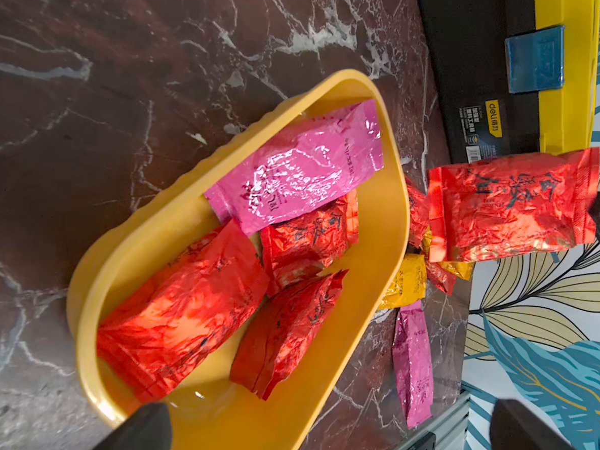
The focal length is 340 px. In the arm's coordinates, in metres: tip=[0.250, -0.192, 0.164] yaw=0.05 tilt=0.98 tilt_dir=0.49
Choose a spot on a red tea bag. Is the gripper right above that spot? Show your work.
Red tea bag: at (176, 319)
Going straight down, the gripper lands at: (122, 311)
Offset right in the image ≈ 0.023 m
Offset up in the image ≈ -0.008 m
Image right, in the arm's axes = (cos(yaw), sin(yaw)) = (cos(0.05), sin(0.05)) = (0.999, 0.050)
Image up, in the arm's axes = (-sin(yaw), cos(yaw)) = (-0.050, 0.999)
Move = offset right · image right + offset up · image up = 0.023 · (0.999, 0.050) + (-0.008) · (-0.050, 0.999) = (0.023, -0.007) m
Goal = tip + move = (0.250, -0.192) + (0.023, -0.007) = (0.273, -0.199) m
Distance to move = √(0.023² + (-0.007)²) = 0.024 m
Lined up (within 0.02 m)? 0.024 ≥ 0.02, so no
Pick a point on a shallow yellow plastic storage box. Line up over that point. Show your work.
Shallow yellow plastic storage box: at (237, 437)
Going straight down, the gripper lands at: (122, 311)
Offset right in the image ≈ 0.054 m
Offset up in the image ≈ -0.088 m
Image right, in the arm's axes = (cos(yaw), sin(yaw)) = (cos(0.05), sin(0.05)) = (0.999, 0.050)
Image up, in the arm's axes = (-sin(yaw), cos(yaw)) = (-0.050, 0.999)
Move = offset right · image right + offset up · image up = 0.054 · (0.999, 0.050) + (-0.088) · (-0.050, 0.999) = (0.058, -0.085) m
Goal = tip + move = (0.250, -0.192) + (0.058, -0.085) = (0.308, -0.277) m
Distance to move = √(0.058² + (-0.085)²) = 0.103 m
Lined up before the move (within 0.02 m)? 0.103 ≥ 0.02, so no
